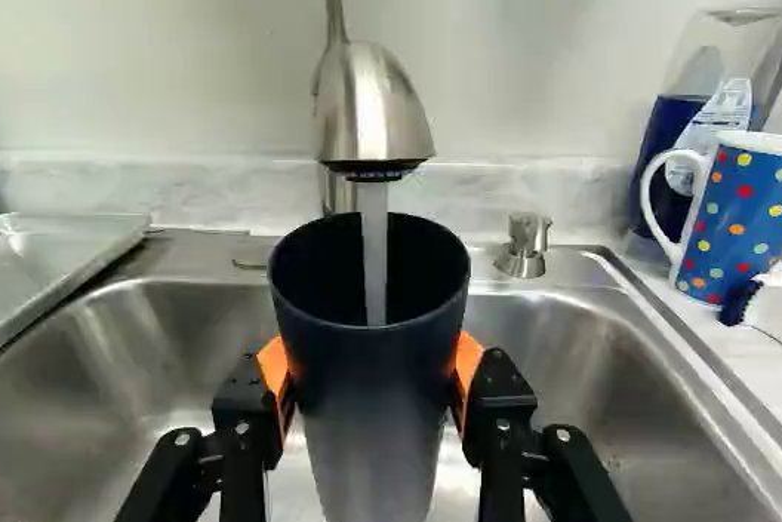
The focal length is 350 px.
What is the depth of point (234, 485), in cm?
10.4
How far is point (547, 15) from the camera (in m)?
0.356
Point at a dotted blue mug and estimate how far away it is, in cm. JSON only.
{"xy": [754, 215], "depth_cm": 27.9}
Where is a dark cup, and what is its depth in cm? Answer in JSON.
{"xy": [378, 453], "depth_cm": 13.6}
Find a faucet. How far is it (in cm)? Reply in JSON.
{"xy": [369, 111], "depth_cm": 13.8}
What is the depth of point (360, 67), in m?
0.150
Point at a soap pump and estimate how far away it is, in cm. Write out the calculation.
Location: (526, 240)
Endpoints: (516, 276), (536, 214)
Size in pixels = √((536 - 516)² + (276 - 214)²) = 65 px
Physical size ≈ 6.6 cm
Depth = focal length · physical size / size in pixels = 350 · 6.6 / 65 = 35.5 cm
